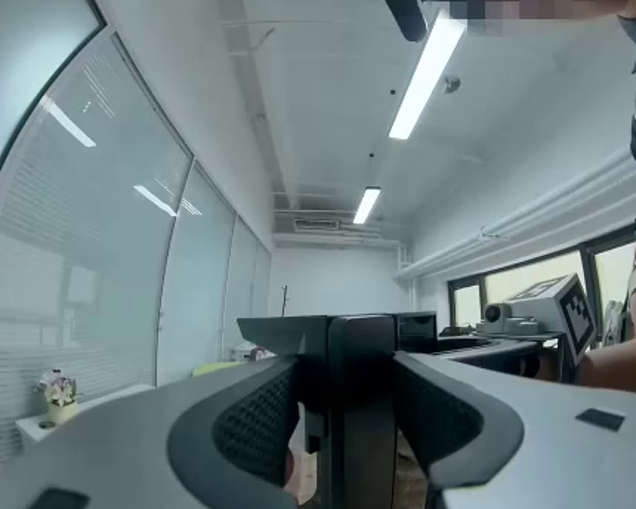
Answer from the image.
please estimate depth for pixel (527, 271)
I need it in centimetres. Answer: Around 209.5 centimetres
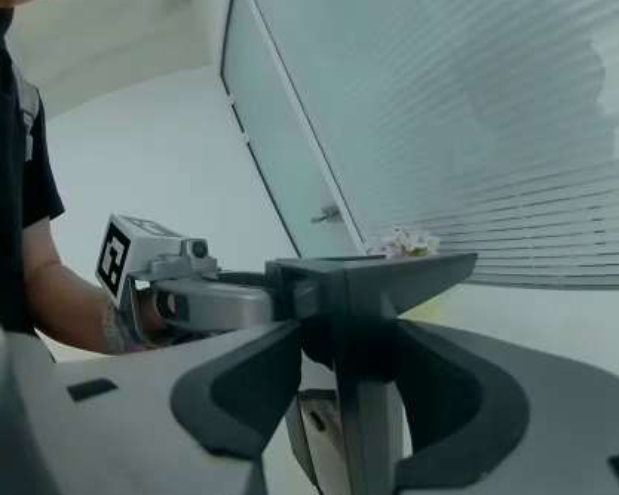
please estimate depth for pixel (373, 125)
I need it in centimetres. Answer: Around 51.1 centimetres
